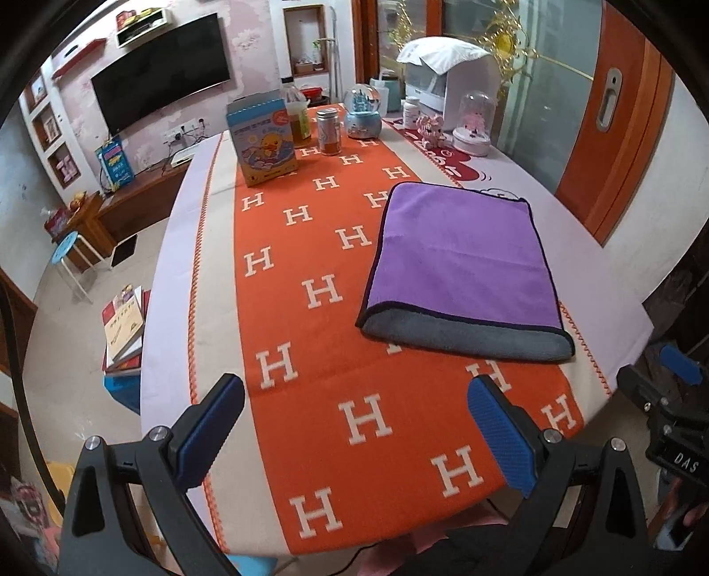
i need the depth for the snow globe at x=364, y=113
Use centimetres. 56.7 centimetres
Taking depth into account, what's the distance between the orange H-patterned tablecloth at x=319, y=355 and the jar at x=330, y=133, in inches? 19.2 inches
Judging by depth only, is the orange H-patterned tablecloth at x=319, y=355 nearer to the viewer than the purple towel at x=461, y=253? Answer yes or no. yes
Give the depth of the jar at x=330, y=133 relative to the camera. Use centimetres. 52.7 centimetres
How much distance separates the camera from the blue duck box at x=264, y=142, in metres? 0.454 metres
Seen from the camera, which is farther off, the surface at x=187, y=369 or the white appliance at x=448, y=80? the white appliance at x=448, y=80
